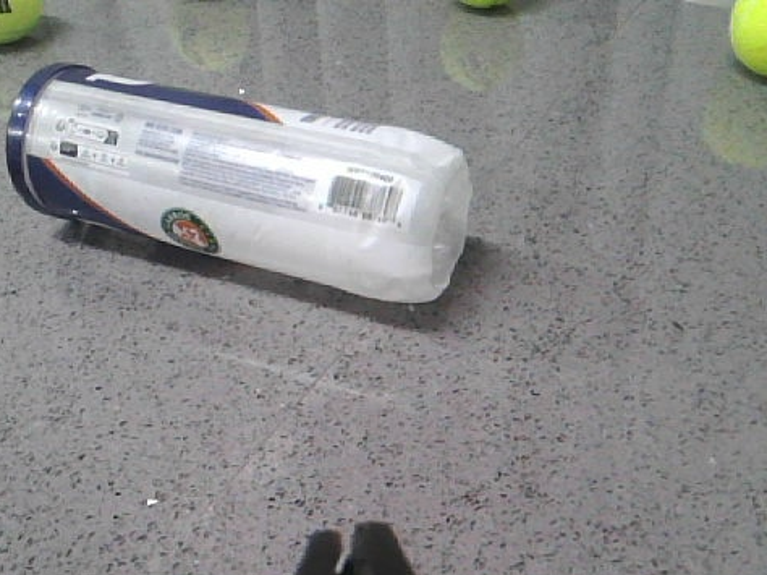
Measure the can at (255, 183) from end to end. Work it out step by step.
True size: about 22.1 cm
Edge pixels: (7, 128), (465, 230)
Apparent size = sqrt((465 - 7)^2 + (230 - 128)^2) = 469 px
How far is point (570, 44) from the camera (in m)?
0.55
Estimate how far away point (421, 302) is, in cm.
37.2
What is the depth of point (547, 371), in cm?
33.7
